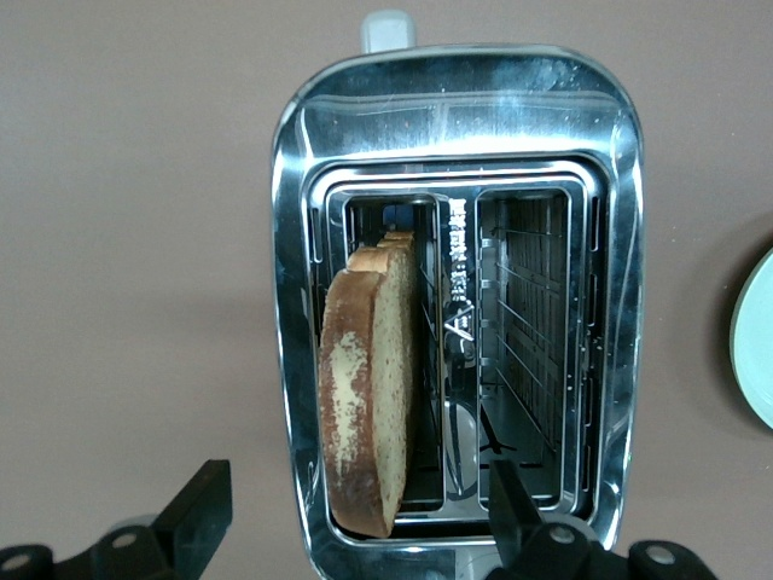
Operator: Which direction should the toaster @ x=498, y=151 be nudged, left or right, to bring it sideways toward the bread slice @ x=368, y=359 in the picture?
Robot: left
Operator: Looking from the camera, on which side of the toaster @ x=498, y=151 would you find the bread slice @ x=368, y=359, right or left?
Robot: left
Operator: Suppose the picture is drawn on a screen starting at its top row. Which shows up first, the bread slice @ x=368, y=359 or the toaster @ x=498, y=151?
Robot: the toaster
